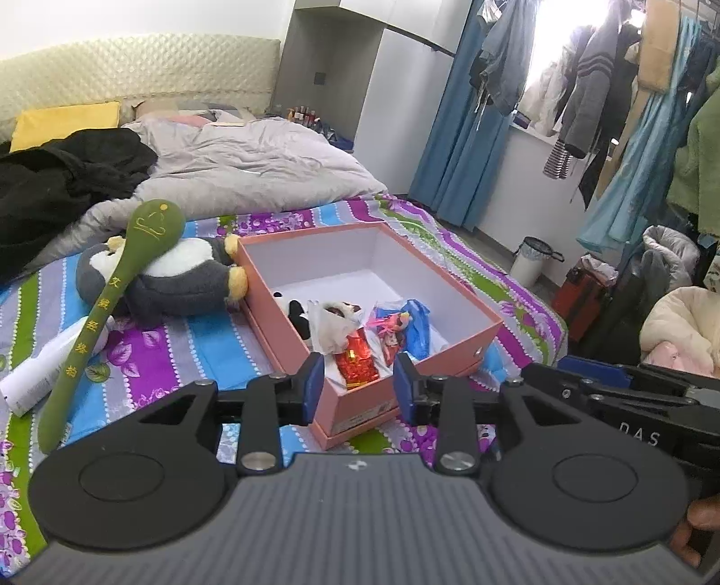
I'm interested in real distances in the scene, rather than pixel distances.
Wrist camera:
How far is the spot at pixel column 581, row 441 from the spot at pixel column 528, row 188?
252.7 cm
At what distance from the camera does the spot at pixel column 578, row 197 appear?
189.1 cm
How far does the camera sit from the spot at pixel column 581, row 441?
5.6 cm
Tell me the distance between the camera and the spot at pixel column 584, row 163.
175.2 cm
